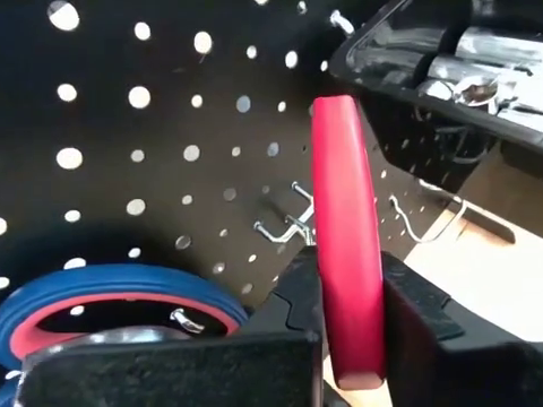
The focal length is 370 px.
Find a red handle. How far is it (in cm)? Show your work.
Position in the image: (346, 218)
Endpoints: (318, 245), (378, 240)
Size in the image = √((378 - 318)² + (245 - 240)²) = 60 px
Physical size ≈ 1.3 cm
Distance = focal length × physical size / size in the image = 370 × 1.3 / 60 = 8.0 cm
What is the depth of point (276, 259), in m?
0.18
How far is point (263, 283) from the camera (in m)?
0.17
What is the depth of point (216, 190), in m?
0.14
